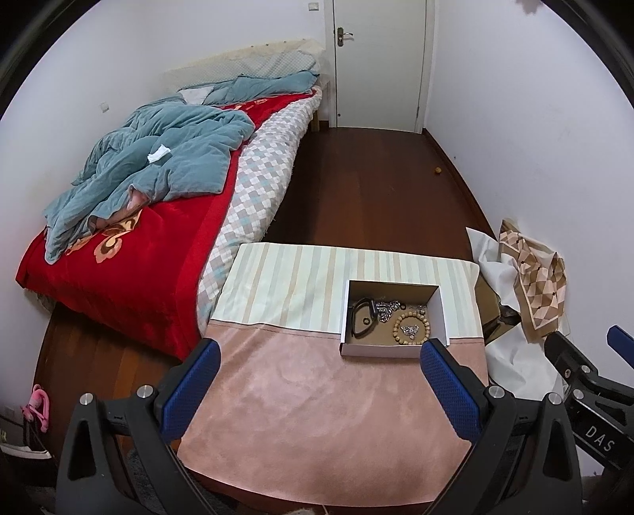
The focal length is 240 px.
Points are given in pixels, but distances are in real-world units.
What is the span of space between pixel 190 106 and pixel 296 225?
83.8 centimetres

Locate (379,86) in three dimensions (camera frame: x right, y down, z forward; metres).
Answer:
(0.553, -1.673, 1.723)

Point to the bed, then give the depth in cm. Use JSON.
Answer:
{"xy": [131, 238], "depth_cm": 56.0}

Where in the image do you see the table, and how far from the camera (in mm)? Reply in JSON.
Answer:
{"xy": [317, 396], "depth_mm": 378}

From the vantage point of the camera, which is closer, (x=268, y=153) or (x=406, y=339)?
(x=406, y=339)

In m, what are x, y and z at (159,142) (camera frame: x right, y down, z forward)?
(-0.656, -0.519, 0.739)

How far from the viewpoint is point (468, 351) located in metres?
0.403

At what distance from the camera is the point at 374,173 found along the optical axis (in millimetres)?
1578

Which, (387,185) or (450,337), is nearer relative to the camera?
(450,337)

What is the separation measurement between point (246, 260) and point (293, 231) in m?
0.718

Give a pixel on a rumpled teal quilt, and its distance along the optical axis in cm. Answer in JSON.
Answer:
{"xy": [159, 159], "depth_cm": 66.0}

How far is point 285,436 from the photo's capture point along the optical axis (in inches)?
13.18

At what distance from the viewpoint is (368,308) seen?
0.475 metres

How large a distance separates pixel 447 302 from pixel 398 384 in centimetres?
21.5

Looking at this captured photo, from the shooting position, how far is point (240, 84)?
1.515 metres

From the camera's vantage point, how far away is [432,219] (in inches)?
50.65

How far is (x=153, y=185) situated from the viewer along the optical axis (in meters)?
0.638

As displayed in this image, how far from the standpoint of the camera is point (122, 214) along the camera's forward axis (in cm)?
62.4

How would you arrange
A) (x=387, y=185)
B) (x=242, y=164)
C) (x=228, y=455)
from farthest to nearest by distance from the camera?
(x=387, y=185), (x=242, y=164), (x=228, y=455)

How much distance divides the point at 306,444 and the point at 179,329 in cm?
38.6
